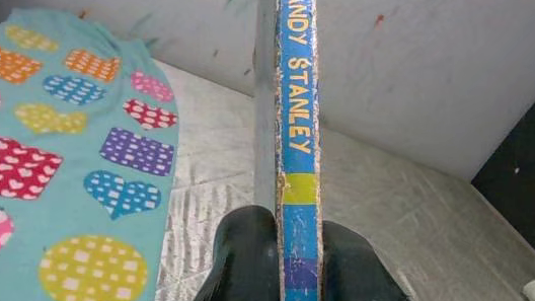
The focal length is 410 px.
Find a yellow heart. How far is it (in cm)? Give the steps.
Pixel: (41, 118)
Opposite edges: (18, 118), (86, 118)
Apparent size = 86 - 18 = 68 px
Real size ~ 11.8 cm
Distance from the camera = focal length * real size / apparent size = 410 * 11.8 / 68 = 71.1 cm
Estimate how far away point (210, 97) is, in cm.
119.4
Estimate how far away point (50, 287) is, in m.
0.483
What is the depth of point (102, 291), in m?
0.507
